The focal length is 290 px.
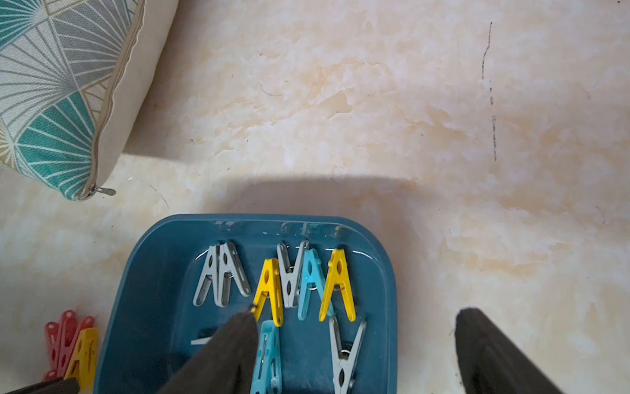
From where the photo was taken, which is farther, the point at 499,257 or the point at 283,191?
the point at 283,191

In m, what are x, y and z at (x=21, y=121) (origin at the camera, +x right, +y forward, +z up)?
(-0.270, 0.300, 0.068)

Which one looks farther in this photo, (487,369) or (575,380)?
(575,380)

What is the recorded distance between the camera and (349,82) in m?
0.332

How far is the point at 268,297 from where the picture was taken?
29.3cm

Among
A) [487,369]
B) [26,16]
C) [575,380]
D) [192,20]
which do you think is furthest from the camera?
[192,20]

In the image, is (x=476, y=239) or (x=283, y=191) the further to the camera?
(x=283, y=191)

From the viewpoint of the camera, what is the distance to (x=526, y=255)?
0.726 ft

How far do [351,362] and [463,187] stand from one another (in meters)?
0.170

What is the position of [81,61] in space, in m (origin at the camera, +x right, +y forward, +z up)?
(-0.239, 0.321, 0.132)

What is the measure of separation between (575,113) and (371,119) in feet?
0.622

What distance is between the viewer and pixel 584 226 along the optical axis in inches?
8.28

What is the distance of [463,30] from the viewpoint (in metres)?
0.292

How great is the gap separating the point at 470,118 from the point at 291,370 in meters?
0.274

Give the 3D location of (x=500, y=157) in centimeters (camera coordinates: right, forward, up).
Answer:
(17.2, 24.7, 3.4)

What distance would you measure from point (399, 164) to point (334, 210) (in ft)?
0.259

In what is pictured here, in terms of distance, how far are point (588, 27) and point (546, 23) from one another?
3.7 cm

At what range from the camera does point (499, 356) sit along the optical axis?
70 millimetres

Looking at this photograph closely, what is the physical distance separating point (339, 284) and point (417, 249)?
76 mm

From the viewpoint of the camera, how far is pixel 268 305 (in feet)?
0.960

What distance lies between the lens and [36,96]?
303 mm

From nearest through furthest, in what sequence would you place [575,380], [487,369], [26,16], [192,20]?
[487,369] → [575,380] → [26,16] → [192,20]

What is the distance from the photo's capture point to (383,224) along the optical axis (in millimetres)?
273
